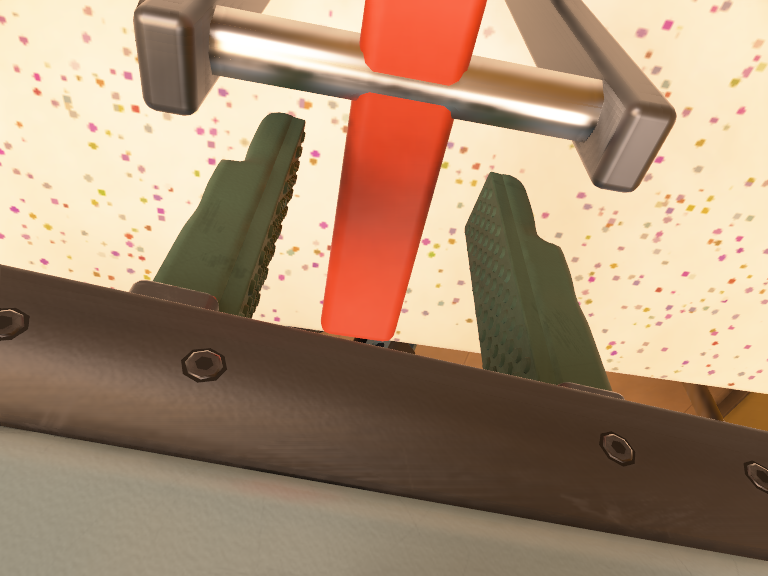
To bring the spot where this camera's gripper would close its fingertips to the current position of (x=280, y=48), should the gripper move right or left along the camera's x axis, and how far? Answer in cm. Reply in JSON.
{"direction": "left", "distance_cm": 2.5}

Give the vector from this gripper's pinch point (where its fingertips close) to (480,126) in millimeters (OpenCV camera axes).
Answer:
(63, -77, 212)

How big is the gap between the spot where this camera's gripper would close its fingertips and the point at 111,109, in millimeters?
294

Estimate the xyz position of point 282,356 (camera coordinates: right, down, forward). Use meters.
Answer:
(-0.012, 0.008, 0.063)

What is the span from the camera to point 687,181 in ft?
1.26

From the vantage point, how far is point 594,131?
0.13 meters

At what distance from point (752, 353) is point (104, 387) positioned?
58.4cm

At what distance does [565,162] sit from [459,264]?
114 millimetres

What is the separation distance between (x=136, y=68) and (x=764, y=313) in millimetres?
527

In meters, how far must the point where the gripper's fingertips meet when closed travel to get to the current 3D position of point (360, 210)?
0.01

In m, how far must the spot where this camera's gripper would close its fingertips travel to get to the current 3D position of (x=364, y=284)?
0.04

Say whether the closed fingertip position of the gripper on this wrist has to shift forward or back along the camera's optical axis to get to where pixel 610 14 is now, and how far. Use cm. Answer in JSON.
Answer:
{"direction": "forward", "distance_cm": 16.4}

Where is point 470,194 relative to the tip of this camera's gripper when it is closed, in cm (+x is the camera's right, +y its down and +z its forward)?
(6.2, -3.8, 24.8)

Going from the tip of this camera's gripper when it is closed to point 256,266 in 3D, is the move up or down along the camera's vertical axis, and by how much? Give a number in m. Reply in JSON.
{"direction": "down", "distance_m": 0.027}

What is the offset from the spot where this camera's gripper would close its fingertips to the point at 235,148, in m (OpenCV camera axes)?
(-0.105, -0.067, 0.229)

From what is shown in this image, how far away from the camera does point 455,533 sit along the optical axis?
0.171ft

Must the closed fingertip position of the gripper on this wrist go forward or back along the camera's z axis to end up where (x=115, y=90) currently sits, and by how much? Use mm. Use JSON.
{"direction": "forward", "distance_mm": 203}

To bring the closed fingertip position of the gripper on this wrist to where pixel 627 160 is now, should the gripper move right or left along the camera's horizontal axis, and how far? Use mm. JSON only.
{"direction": "right", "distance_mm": 54}

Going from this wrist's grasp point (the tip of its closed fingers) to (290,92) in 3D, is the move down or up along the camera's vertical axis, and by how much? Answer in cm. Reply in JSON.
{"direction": "up", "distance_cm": 9.6}

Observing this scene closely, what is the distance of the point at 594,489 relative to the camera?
0.06 metres
